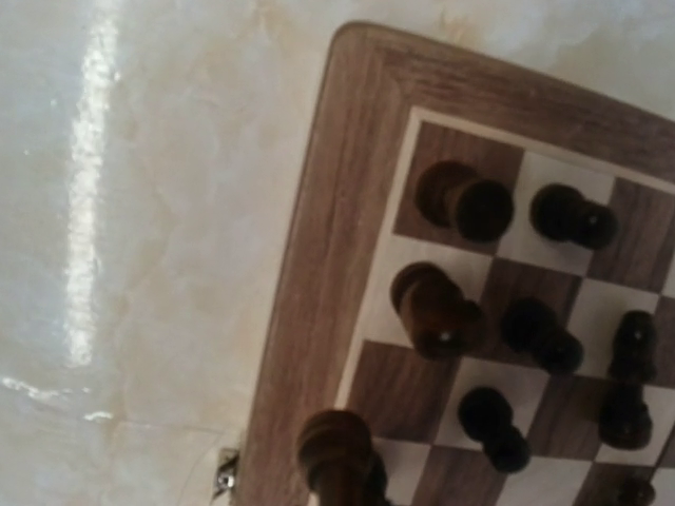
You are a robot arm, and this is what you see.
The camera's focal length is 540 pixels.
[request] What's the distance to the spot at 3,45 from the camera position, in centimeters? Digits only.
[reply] 14.4
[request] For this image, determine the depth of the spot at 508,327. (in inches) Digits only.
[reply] 5.8
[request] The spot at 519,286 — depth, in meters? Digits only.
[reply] 0.148
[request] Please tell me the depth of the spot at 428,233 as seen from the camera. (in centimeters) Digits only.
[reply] 14.3
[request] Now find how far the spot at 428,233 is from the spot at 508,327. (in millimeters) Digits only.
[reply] 36
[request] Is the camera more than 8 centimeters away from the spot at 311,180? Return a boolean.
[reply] true
